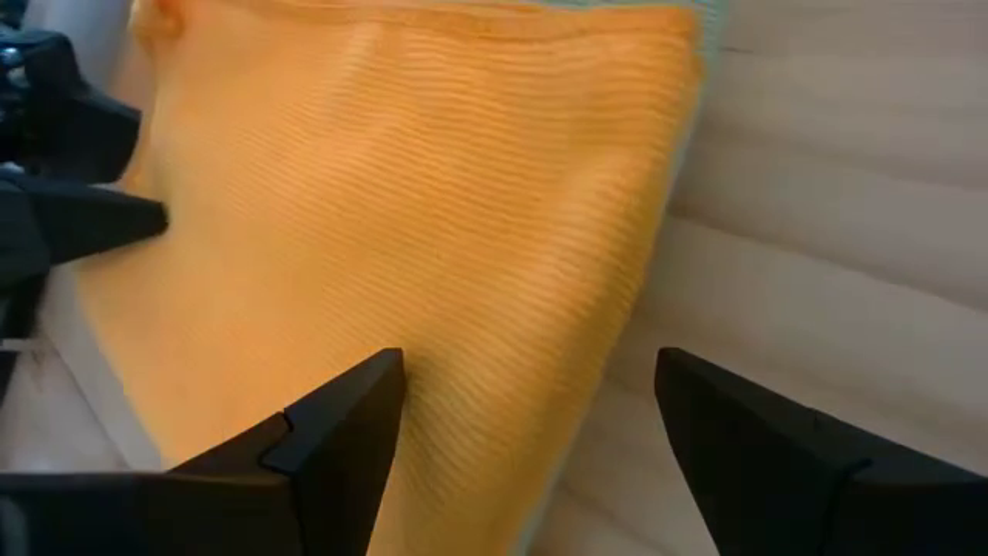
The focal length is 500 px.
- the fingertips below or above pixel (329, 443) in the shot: above
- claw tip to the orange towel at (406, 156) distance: 6.0 centimetres
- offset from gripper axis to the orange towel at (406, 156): 3.2 centimetres to the left, 4.1 centimetres up
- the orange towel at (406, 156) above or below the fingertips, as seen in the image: above
